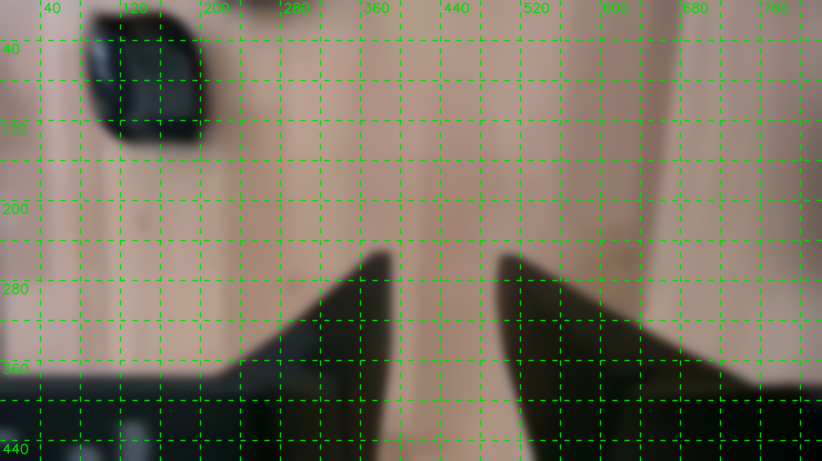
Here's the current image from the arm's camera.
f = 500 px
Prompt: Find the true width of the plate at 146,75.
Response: about 7.5 cm

